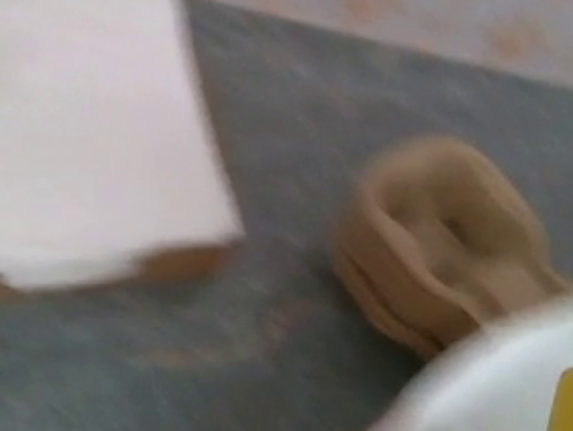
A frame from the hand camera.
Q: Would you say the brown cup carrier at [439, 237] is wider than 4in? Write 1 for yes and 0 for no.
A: 1
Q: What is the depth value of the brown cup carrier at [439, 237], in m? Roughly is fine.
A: 0.52m
